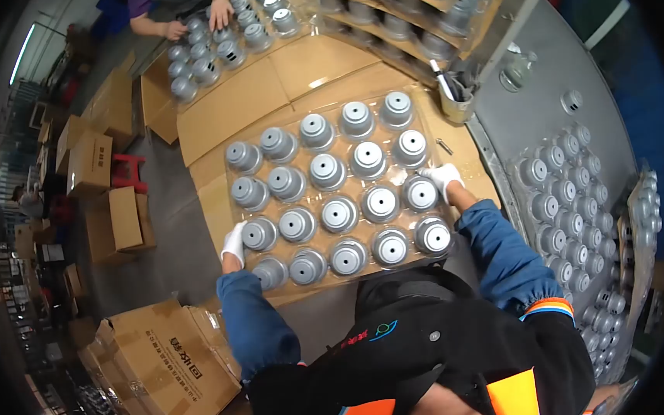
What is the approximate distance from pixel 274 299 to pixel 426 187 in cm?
48.2

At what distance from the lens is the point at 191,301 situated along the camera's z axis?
56.02 inches

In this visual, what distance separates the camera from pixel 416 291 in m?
0.467

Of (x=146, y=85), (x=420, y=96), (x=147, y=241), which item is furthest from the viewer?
(x=147, y=241)

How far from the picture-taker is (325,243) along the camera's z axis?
23.65 inches

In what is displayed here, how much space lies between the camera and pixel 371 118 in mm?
565

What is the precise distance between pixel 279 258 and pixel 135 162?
6.129ft

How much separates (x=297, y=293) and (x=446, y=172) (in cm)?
47.3

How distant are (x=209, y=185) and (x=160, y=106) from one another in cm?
111.2

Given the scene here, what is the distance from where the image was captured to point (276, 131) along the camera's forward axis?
54.1 cm

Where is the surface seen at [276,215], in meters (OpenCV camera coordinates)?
(-0.146, 0.021, 0.615)

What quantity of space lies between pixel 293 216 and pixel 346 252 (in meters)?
0.143

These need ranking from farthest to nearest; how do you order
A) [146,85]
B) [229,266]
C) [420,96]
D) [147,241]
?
[147,241] > [146,85] > [420,96] > [229,266]

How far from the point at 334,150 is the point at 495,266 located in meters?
0.452

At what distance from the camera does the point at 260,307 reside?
41.1cm

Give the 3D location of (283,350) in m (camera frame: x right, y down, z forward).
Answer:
(-0.072, 0.222, 0.315)

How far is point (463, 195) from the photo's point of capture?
0.417 m

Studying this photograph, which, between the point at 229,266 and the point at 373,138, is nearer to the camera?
the point at 229,266

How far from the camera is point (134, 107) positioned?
1.506 m

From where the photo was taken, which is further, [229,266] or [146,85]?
[146,85]

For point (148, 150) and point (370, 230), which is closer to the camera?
point (370, 230)

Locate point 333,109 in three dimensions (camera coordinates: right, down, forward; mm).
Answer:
(7, -261, 595)

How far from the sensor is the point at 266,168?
2.076 ft
